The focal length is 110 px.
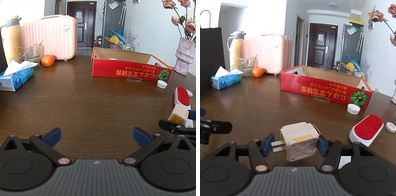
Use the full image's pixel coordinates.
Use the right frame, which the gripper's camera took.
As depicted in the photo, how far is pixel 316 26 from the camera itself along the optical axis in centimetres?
397.6

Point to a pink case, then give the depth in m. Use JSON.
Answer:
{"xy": [265, 52], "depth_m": 0.575}

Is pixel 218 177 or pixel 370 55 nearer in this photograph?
pixel 218 177

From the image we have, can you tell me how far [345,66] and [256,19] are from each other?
9.135 ft

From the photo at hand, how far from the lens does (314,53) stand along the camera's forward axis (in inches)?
176.94

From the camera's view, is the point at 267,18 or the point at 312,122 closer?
the point at 312,122

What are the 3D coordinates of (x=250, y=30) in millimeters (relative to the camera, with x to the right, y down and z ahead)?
(-1362, -2054, 2683)

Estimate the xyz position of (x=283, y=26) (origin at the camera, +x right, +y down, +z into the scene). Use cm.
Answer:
(-33.3, -180.4, 240.7)

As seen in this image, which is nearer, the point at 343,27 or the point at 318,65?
the point at 343,27

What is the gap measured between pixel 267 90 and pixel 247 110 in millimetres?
152

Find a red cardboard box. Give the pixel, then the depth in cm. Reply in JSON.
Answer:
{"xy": [325, 88], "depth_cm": 35.5}

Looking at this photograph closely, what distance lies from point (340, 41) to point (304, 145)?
4779mm

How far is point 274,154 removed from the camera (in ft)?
0.55

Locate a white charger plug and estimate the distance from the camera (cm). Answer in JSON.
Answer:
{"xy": [299, 142], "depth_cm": 10.8}

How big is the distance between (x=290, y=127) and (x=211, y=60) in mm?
556

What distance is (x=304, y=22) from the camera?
3.55 metres

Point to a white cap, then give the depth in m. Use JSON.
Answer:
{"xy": [353, 109], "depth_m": 0.301}

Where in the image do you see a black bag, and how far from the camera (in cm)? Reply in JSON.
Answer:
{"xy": [206, 60], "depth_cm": 37.8}

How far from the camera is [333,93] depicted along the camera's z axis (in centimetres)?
35.1

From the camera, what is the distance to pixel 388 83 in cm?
92.2

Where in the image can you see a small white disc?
(391,127)

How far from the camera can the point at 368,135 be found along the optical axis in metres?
0.18

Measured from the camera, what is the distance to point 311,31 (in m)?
4.14
